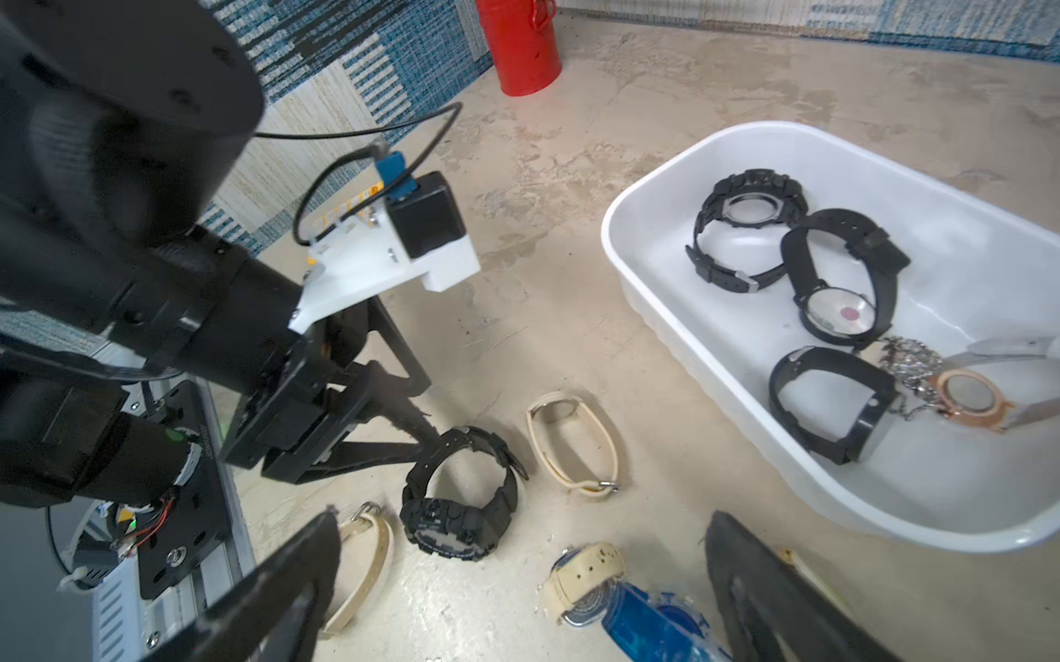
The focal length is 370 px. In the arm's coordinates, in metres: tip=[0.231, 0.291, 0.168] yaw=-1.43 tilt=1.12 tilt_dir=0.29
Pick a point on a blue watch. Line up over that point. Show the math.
Blue watch: at (642, 618)
Spot straight below the gripper: (587, 578)
Offset right in the picture: about 0.023 m
Offset up in the picture: about -0.014 m
Picture right, in the arm's axes = (cos(yaw), sin(yaw)) = (cos(-1.43), sin(-1.43)) = (0.140, -0.990)
Picture up, in the arm's axes = (-sin(yaw), cos(yaw)) = (0.990, 0.140)
Move = offset right * picture right + offset up * picture up = 0.023 * (0.140, -0.990) + (-0.014) * (0.990, 0.140) = (-0.011, -0.025) m
New position = tip + move = (0.231, 0.291) + (-0.011, -0.025) = (0.220, 0.266) m
Length of the move = sqrt((-0.011)^2 + (-0.025)^2) = 0.027 m
Lined up before moving (within 0.02 m)? 0.027 >= 0.02, so no
